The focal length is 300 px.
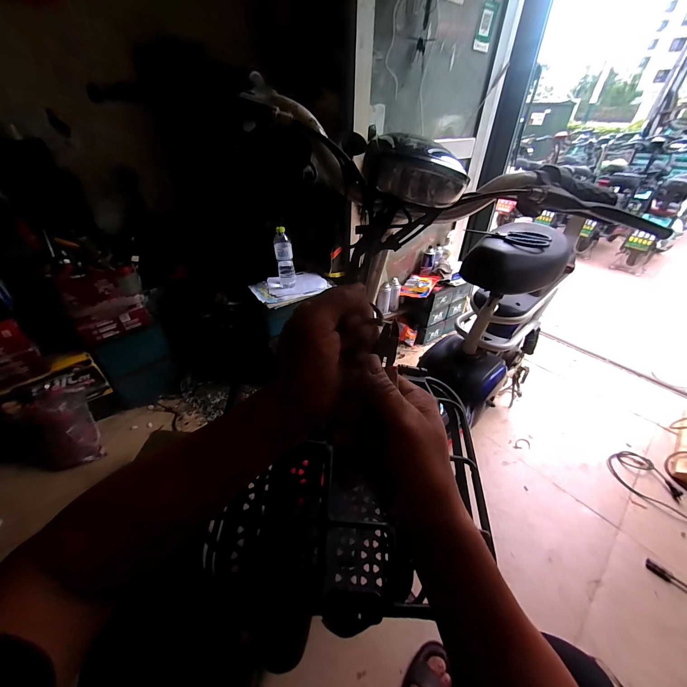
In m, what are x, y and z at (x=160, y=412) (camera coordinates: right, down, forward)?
(-0.747, 0.282, 1.217)

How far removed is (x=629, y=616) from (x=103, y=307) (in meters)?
1.714

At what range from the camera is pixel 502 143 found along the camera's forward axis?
4.882 feet

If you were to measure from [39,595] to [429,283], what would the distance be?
1464 millimetres

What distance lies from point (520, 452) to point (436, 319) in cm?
71.2

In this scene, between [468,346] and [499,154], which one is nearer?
[468,346]

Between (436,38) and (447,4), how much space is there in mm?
81

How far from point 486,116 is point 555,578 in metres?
1.736

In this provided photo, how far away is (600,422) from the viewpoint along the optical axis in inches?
48.21

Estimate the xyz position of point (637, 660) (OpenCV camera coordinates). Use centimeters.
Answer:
(68.7, 74.0, 69.8)

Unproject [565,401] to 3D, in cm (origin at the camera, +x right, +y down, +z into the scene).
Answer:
(96.3, 25.0, 129.4)

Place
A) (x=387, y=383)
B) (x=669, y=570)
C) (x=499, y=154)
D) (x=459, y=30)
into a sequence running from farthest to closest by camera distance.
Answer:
(x=499, y=154)
(x=459, y=30)
(x=669, y=570)
(x=387, y=383)

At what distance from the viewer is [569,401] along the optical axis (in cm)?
130.0

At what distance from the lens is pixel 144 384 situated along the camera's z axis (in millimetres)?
1218

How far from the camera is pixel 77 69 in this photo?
109.1cm

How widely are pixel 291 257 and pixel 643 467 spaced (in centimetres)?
148.9

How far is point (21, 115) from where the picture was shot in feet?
3.411

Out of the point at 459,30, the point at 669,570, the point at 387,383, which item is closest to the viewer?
the point at 387,383

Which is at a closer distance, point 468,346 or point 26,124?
point 468,346

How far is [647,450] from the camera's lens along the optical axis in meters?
1.128

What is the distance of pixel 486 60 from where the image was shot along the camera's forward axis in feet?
3.868

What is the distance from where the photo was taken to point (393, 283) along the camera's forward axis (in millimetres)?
1464
